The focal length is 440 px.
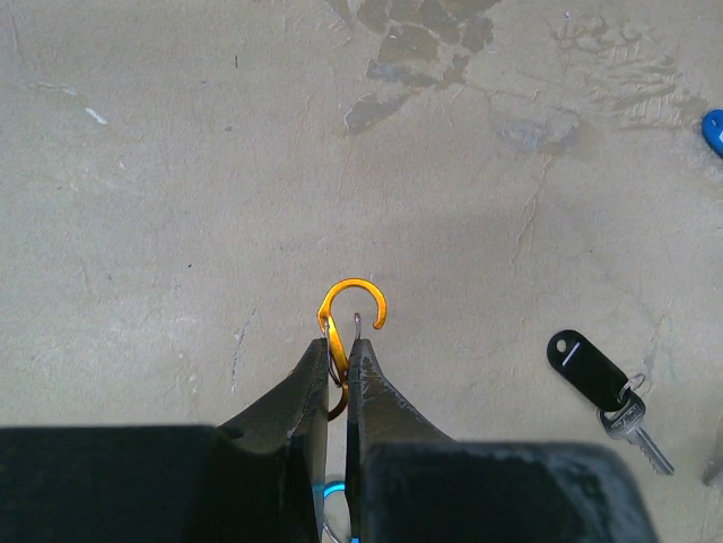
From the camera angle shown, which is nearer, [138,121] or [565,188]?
[138,121]

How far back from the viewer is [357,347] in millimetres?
133

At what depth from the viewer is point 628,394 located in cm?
21.6

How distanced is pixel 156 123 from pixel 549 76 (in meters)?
0.190

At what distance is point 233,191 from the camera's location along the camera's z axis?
19.1 cm

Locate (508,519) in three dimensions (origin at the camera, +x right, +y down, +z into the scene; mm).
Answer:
(9, 16, 29)

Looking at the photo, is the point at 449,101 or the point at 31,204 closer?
the point at 31,204

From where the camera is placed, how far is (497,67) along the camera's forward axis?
0.712 ft

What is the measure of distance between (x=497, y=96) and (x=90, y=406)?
23.0cm

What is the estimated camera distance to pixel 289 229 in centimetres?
19.5

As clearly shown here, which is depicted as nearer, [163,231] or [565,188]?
[163,231]

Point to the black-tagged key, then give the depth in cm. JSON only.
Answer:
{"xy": [588, 364], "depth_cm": 21.4}

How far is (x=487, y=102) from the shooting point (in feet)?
0.705

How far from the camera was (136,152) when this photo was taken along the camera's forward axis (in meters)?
0.185

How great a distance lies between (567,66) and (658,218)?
9.3cm

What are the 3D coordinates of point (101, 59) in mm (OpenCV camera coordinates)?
(-113, -91, 184)

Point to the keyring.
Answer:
(359, 292)

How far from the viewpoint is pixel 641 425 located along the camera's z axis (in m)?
0.221

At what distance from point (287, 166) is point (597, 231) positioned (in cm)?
15.7
